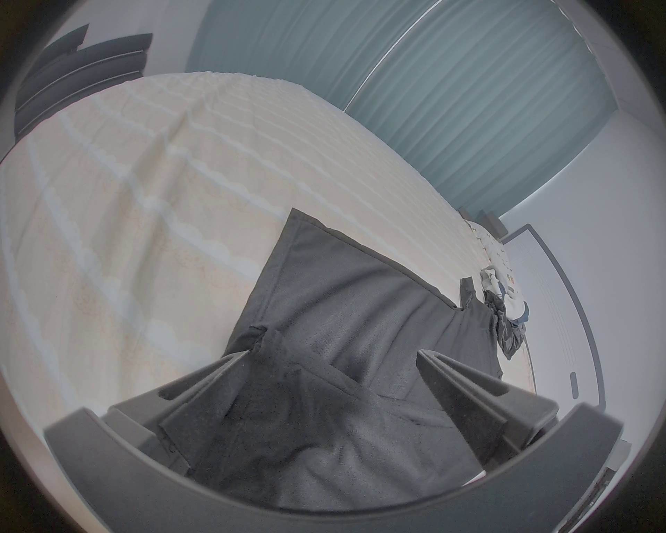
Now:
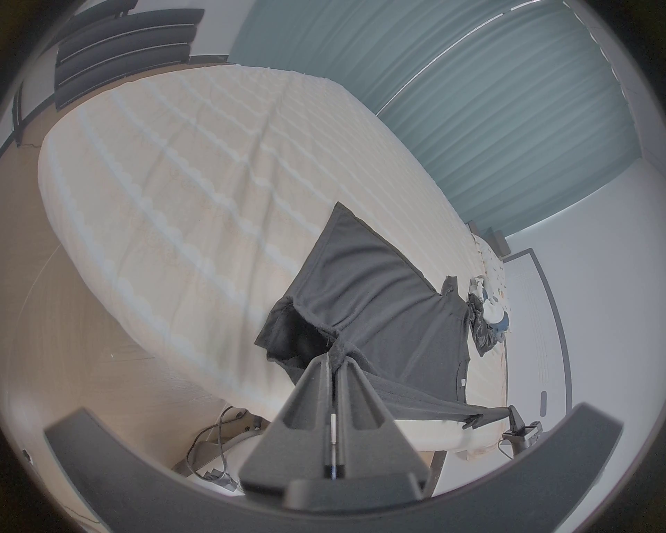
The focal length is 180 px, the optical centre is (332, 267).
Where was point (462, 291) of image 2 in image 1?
[478, 291]
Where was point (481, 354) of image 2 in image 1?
[509, 358]
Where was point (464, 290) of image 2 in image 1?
[479, 289]
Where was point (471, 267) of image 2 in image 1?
[477, 258]
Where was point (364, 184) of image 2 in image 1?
[337, 179]
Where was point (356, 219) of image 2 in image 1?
[328, 231]
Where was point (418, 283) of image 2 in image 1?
[436, 305]
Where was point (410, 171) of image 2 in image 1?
[391, 162]
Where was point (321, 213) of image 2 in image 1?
[261, 235]
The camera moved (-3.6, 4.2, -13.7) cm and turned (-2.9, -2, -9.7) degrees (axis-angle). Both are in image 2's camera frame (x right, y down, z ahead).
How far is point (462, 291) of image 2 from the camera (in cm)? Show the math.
In image 1: (478, 291)
Lens distortion: too large to triangulate
Depth ≈ 62.8 cm
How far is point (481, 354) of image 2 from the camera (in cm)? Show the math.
In image 1: (509, 358)
Lens distortion: too large to triangulate
Depth ≈ 56.4 cm
